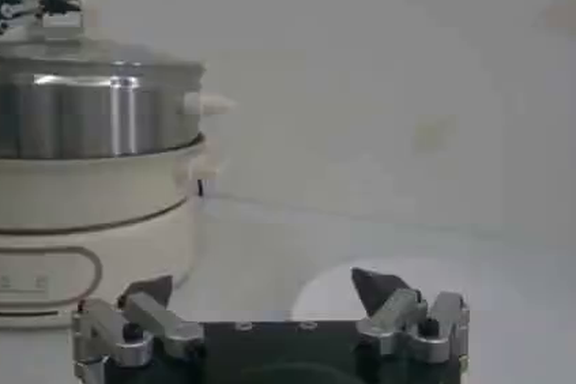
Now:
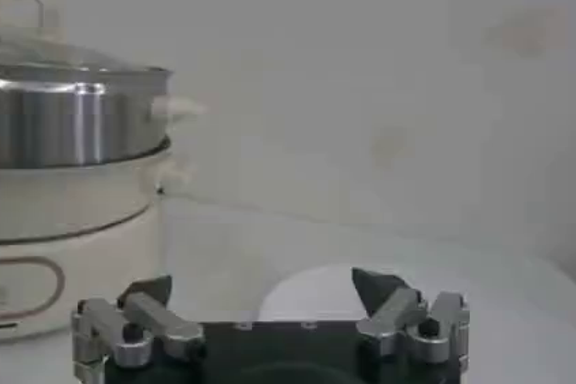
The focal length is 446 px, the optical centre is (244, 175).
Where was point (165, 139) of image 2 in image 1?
[199, 136]
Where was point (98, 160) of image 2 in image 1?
[133, 150]
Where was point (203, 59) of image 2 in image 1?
[238, 61]
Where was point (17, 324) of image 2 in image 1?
[57, 312]
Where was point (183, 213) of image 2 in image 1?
[221, 213]
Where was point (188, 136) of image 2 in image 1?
[223, 133]
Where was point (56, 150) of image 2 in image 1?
[94, 141]
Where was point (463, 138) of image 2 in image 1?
[509, 130]
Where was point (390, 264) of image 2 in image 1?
[433, 262]
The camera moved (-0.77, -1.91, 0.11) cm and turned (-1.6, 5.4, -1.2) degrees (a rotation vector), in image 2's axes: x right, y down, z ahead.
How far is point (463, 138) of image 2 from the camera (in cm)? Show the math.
Same point in image 1: (509, 130)
Lens distortion: small
With the camera's turn undone = (509, 130) rotated by (1.6, -5.4, 1.2) degrees = (457, 125)
Disparity in y = 125 - 138 = -13 px
Pixels from centre = 125 - 175 = -50 px
Depth = (focal length · move down - pixels from centre · move ahead) / disparity = (446 · (-1.91) - (-50) · 0.11) / (-13) = (-851.86 - (-5.5)) / (-13) = -846.36 / (-13) = 65.1 cm
